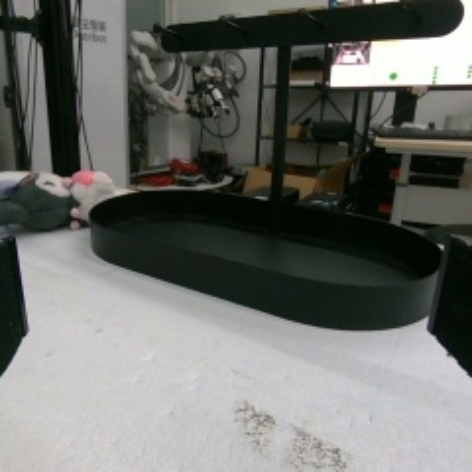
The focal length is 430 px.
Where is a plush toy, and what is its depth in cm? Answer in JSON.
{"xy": [34, 201], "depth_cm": 40.5}
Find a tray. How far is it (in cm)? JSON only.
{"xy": [335, 270], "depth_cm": 33.8}
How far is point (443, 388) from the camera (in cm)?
20.4
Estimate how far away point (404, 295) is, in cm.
24.5
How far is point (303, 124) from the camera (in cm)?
305.5
